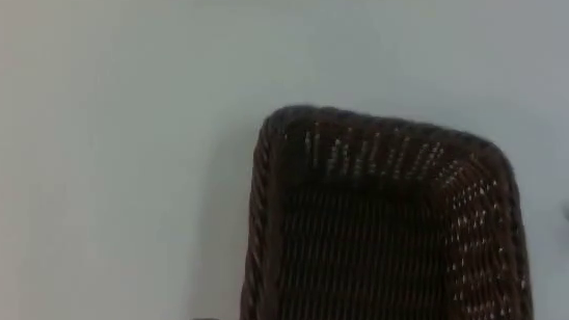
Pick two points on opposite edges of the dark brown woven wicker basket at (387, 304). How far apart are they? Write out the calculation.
Real size ≈ 19.4 cm
Edges: (246, 265), (527, 265)
Size in pixels = 527 - 246 = 281 px
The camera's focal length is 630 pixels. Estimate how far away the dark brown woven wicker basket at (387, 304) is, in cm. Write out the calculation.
Depth = focal length × real size / size in pixels = 630 × 19.4 / 281 = 43.5 cm
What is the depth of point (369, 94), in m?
0.573
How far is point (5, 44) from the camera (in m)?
0.529
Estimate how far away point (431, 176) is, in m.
0.501
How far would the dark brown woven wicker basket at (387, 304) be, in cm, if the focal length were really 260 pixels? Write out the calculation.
Depth = focal length × real size / size in pixels = 260 × 19.4 / 281 = 18.0 cm
